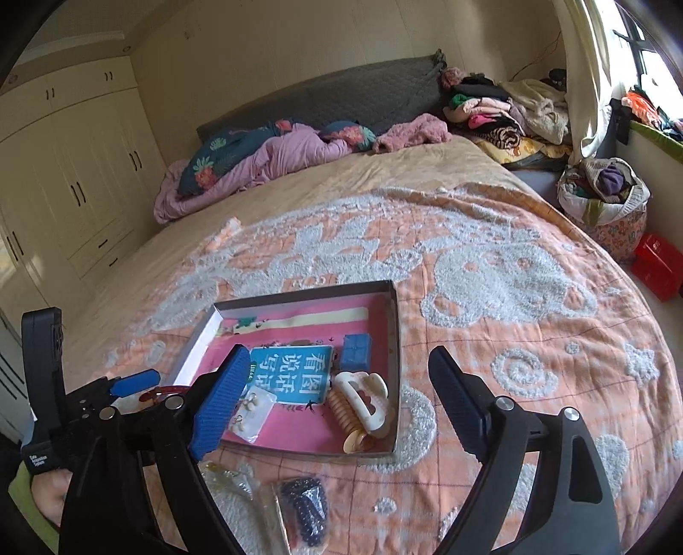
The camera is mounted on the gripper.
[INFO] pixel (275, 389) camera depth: 29 cm
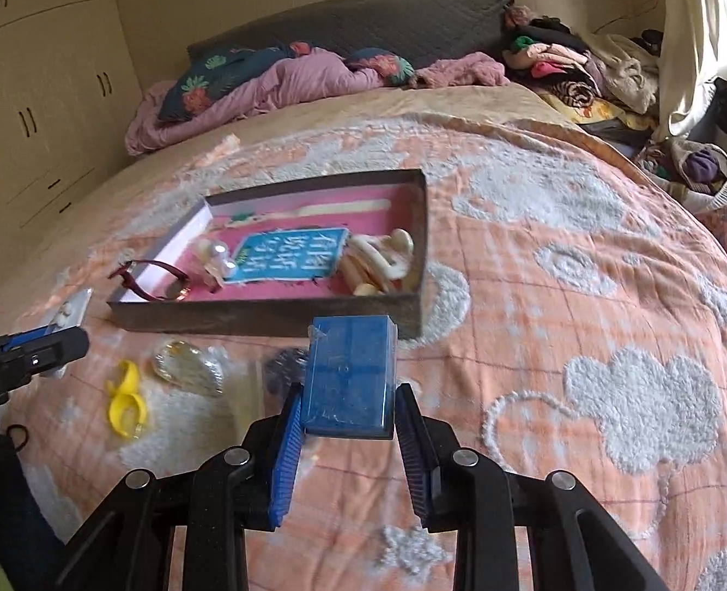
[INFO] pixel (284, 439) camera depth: 9 cm
